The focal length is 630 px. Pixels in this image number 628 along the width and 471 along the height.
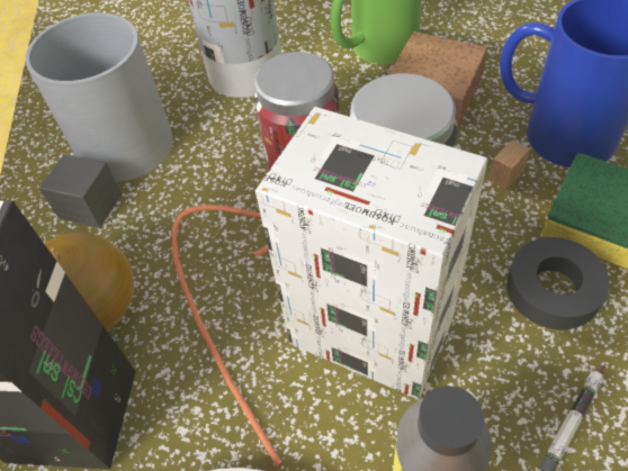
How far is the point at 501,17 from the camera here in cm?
65.8

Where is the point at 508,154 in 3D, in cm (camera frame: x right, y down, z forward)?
(15.7, -6.6, 51.0)

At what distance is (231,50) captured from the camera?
0.567m

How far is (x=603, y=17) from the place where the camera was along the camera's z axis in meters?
0.495

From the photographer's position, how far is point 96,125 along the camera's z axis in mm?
504

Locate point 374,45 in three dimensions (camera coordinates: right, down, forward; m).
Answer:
(0.058, -0.184, 0.611)

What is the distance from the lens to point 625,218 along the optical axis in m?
0.463

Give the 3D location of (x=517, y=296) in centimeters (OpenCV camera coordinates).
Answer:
(14.4, 4.3, 44.9)

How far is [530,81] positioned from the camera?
0.597m

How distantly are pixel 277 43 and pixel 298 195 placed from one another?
32.8cm

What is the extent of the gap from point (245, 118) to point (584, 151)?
0.299 m

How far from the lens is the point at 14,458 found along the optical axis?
1.326 ft

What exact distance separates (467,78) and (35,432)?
431 mm

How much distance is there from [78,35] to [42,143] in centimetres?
11.8

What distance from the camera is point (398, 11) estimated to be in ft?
1.901

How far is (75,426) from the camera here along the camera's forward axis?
36.1 cm

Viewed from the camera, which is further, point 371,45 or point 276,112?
point 371,45

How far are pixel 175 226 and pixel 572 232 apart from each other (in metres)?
0.310

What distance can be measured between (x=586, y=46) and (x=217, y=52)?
31.7 cm
